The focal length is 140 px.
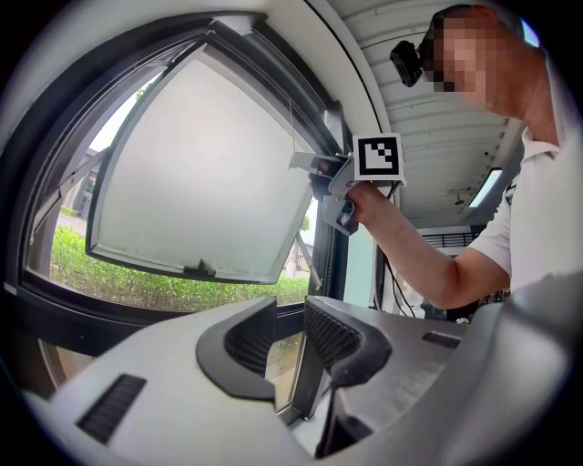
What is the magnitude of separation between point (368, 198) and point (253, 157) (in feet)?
1.61

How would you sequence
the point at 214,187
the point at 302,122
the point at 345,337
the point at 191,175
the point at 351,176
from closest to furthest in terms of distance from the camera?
the point at 345,337, the point at 351,176, the point at 191,175, the point at 214,187, the point at 302,122

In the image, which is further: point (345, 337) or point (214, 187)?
point (214, 187)

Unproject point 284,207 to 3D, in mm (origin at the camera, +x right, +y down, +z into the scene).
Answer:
(-28, -118, 693)

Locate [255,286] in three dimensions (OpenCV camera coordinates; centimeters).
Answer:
(-17.4, 27.8, 65.3)

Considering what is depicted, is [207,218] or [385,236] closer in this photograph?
[385,236]

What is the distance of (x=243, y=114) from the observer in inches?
16.73

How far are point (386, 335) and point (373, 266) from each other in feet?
6.89

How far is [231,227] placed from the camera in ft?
1.74

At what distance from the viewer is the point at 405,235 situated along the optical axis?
0.570 ft

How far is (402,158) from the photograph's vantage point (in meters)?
0.13

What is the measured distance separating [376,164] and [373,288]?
2066mm

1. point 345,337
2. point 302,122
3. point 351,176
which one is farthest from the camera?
point 302,122

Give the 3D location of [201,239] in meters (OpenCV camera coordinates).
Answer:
(-0.325, 0.032, 0.456)

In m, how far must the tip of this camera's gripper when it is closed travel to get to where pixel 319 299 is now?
0.02

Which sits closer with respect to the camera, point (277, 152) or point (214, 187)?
point (214, 187)

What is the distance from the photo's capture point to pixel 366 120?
1.00m

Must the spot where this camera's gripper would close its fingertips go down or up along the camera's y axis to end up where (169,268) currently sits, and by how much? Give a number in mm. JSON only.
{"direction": "down", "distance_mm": 74}

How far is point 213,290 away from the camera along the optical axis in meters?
0.53

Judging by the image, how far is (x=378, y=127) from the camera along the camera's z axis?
1.03 meters

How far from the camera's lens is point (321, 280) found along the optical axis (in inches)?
22.60

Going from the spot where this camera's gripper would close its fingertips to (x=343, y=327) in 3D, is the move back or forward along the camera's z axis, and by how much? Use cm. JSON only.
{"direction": "back", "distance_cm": 4.4}

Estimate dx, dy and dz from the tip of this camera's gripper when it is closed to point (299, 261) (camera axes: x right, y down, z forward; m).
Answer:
(0.040, 0.107, 0.598)

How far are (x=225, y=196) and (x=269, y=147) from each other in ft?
0.94

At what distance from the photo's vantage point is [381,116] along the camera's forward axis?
3.137 feet

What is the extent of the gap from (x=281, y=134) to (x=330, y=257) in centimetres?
60.3

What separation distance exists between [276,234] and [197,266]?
0.39 m
